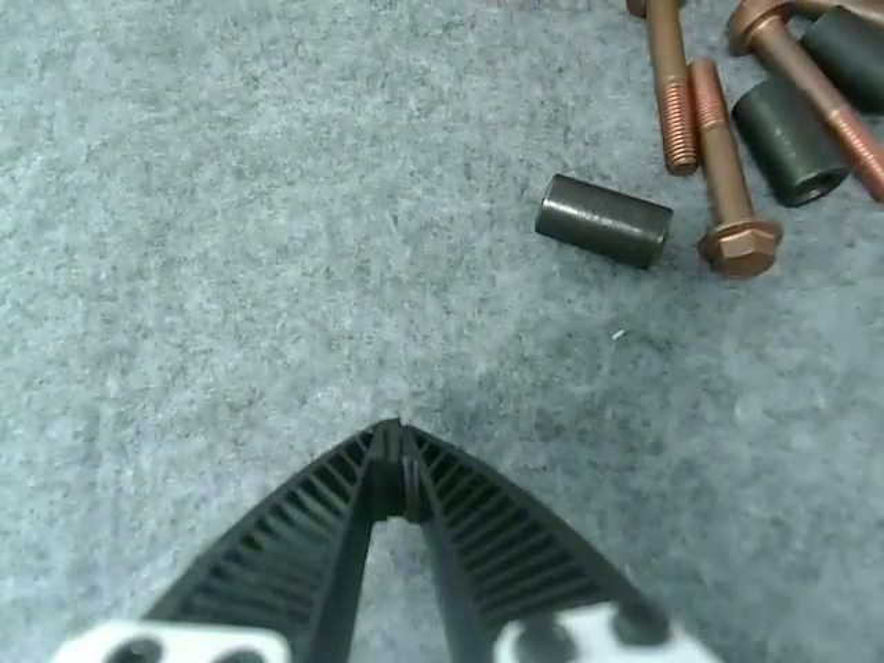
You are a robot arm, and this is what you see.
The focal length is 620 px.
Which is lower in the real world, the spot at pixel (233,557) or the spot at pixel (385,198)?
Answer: It's the spot at pixel (385,198).
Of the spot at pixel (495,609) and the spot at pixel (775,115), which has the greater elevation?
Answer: It's the spot at pixel (495,609).
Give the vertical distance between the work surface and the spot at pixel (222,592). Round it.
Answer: Its height is 3 inches.
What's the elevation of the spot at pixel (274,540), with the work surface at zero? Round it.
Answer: It's 3 inches up.
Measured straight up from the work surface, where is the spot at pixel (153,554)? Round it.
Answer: Its height is 0 inches.
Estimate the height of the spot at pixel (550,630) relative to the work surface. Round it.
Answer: It's 3 inches up.
